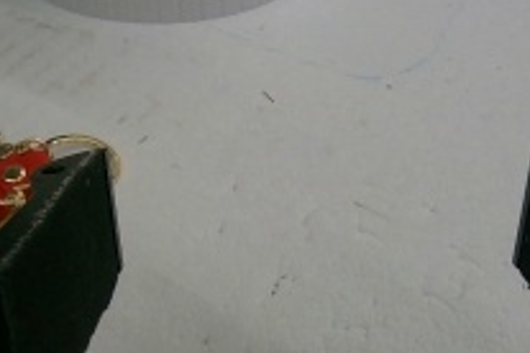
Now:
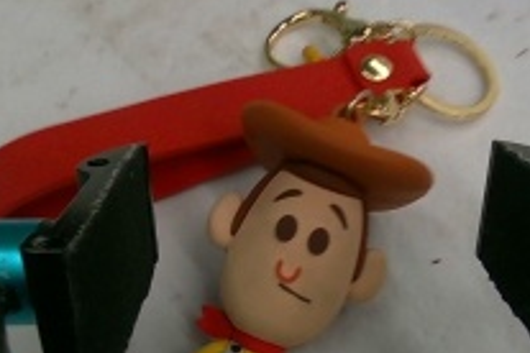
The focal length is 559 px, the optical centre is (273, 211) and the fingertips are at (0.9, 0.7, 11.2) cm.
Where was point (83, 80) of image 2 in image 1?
out of view
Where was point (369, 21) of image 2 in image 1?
[15, 143]
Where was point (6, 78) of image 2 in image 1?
out of view
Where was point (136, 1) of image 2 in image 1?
out of view
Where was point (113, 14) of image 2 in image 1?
out of view
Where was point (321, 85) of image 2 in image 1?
out of view
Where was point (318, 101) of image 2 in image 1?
out of view
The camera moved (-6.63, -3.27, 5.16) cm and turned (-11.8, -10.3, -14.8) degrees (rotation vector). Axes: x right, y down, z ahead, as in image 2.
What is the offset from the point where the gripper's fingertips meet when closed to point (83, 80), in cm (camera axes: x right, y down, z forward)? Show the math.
In image 1: out of view, so can't triangulate
Depth by eye ≈ 14.6 cm
Right of the camera = (x - centre x) × depth / focal length = (83 - 273) × 14.6 / 559 = -5.0 cm
Down from the camera = (y - centre y) × depth / focal length = (80 - 211) × 14.6 / 559 = -3.4 cm
From the fingertips = (right, down, depth) - fingertips = (-5.0, -3.4, 14.6) - (0.9, 0.7, 11.2) = (-5.9, -4.1, 3.4) cm
Between the fingers? no
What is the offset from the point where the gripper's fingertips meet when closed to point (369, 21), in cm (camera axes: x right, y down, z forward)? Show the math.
In image 1: (15, 143)
Lens distortion: small
With the camera's turn undone = (15, 143) rotated by (11.8, 10.3, 14.8) degrees = (157, -22)
Disparity in x = 157 - 369 = -212 px
Pixels from centre = 157 - 273 = -116 px
Depth = (focal length × move right - pixels from centre × move ahead) / disparity = (559 × (-6.63) - (-116) × 5.16) / (-212) = (-3706.17 - (-598.56)) / (-212) = -3107.61 / (-212) = 14.7 cm
Right of the camera = (x - centre x) × depth / focal length = (369 - 273) × 14.7 / 559 = 2.5 cm
Down from the camera = (y - centre y) × depth / focal length = (21 - 211) × 14.7 / 559 = -5.0 cm
From the fingertips = (right, down, depth) - fingertips = (2.5, -5.0, 14.7) - (0.9, 0.7, 11.2) = (1.6, -5.7, 3.5) cm
Between the fingers? no
